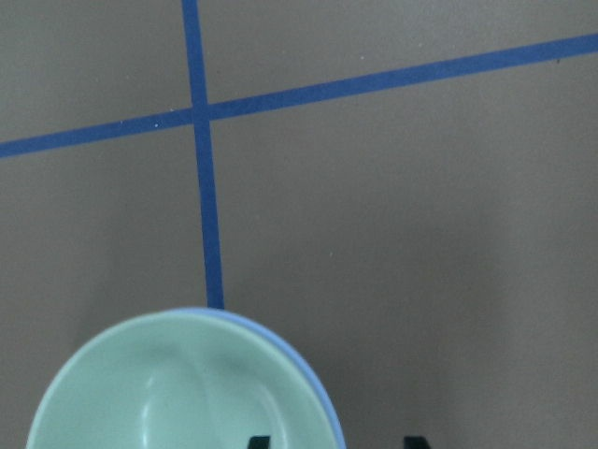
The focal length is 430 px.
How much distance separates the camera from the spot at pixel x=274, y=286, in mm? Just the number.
244
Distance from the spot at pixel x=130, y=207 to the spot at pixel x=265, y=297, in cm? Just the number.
10
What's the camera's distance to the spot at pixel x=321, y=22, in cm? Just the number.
25
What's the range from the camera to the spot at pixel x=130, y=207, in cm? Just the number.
26
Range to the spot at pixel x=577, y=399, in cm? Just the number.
21
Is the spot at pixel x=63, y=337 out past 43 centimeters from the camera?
No
